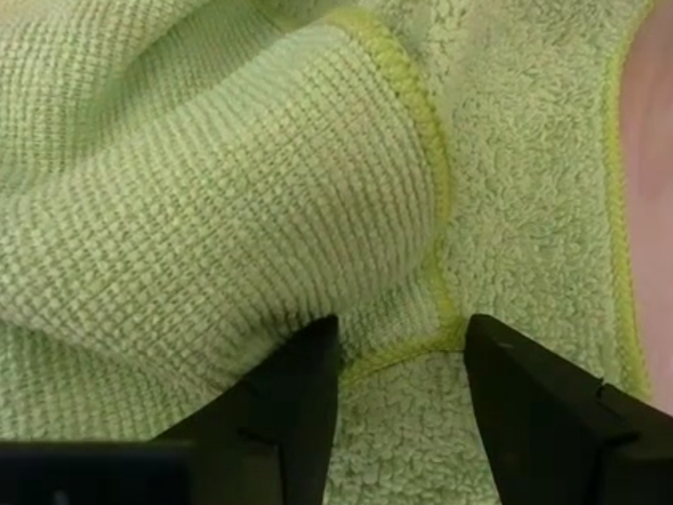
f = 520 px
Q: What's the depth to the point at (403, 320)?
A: Around 10.5 cm.
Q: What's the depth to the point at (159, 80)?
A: Around 11.0 cm.
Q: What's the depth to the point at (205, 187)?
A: Around 8.5 cm.
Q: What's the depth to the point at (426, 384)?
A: Around 10.6 cm.
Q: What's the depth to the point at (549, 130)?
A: Around 11.6 cm.
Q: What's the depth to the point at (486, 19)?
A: Around 11.5 cm.
